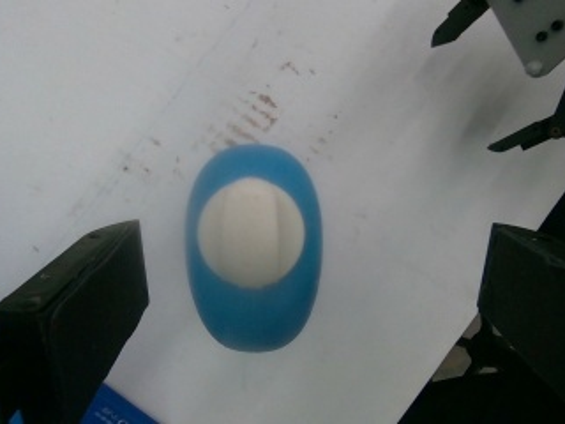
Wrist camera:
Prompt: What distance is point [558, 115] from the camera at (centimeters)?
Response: Point [558, 115] sits about 23.8cm away.

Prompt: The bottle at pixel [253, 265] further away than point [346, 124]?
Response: No

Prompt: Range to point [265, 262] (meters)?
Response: That's 0.111m.

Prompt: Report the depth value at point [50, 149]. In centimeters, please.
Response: Estimated at 29.2cm.

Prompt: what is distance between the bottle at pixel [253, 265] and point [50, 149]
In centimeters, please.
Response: Straight line: 25.9cm.

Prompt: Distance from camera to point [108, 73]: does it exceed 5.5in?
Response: Yes

